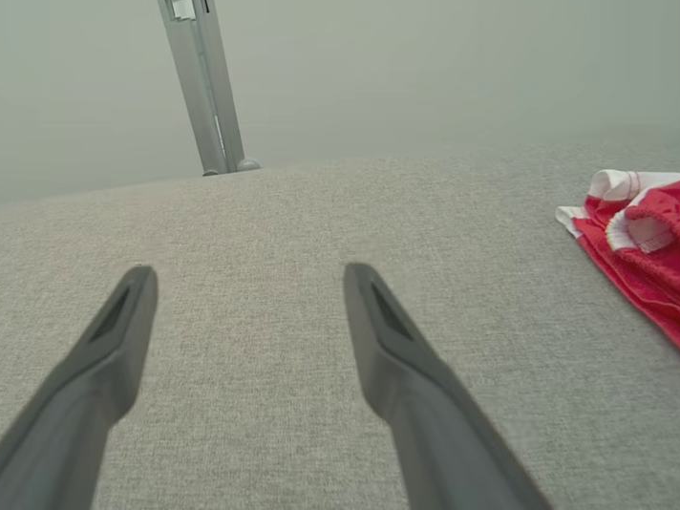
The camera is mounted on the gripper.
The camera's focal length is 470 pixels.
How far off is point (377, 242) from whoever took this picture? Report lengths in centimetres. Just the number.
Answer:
30.8
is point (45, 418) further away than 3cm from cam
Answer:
Yes
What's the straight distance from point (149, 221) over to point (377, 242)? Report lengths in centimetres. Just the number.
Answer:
18.1
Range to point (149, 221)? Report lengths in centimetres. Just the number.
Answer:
35.7
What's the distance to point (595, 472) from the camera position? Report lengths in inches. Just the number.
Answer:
7.6
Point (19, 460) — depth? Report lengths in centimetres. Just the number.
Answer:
5.6
